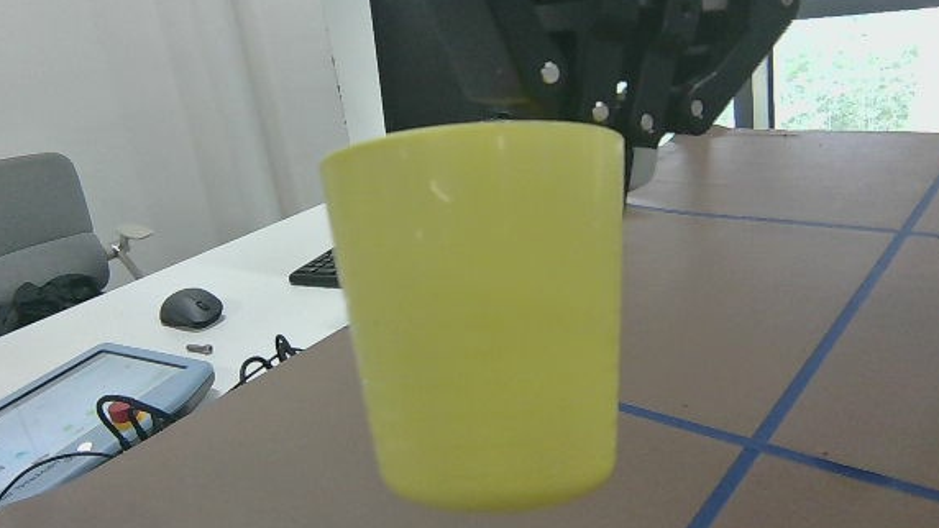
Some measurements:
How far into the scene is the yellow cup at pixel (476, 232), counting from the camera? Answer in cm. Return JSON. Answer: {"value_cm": 13.9}
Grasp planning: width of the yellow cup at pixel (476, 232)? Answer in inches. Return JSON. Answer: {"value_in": 2.2}
